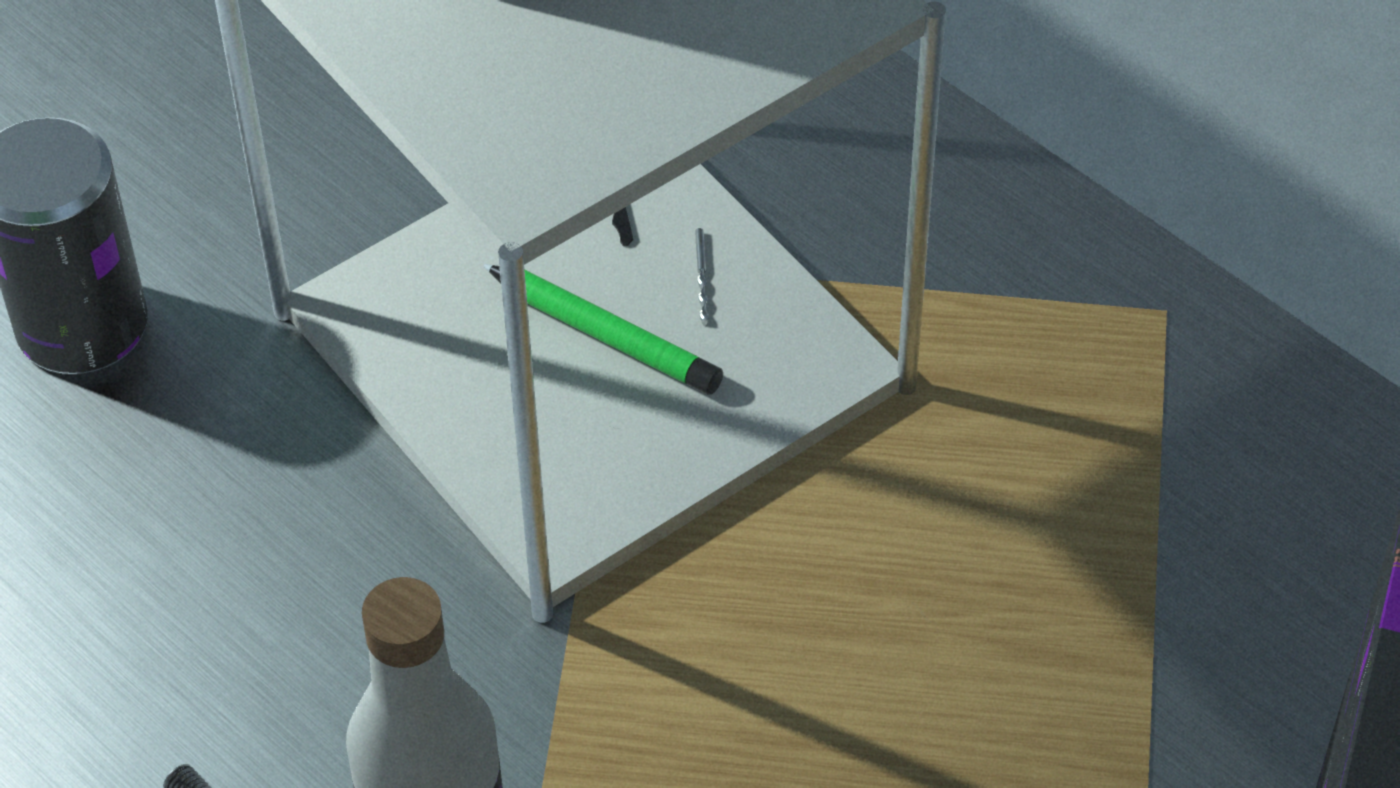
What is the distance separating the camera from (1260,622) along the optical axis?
1.446 meters

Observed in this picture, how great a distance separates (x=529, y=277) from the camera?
153.6 cm

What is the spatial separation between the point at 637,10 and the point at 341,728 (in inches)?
13.98

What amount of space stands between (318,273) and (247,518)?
0.151m

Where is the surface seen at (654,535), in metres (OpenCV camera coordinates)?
(-0.021, 0.066, 1.468)

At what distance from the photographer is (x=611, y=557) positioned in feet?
4.777

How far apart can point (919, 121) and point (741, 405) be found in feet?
0.661

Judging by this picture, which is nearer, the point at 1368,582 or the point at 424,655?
the point at 424,655

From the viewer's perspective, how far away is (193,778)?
1.373 m

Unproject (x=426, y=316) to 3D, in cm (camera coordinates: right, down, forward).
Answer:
(-13.5, -3.8, 154.0)

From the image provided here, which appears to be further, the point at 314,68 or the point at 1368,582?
the point at 314,68

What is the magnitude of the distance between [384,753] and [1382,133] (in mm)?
1769

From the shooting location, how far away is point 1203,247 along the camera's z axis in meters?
2.714

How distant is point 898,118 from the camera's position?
1635 millimetres

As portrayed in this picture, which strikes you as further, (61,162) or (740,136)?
(61,162)

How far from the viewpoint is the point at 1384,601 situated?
112.0 cm

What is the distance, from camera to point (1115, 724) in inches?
55.61
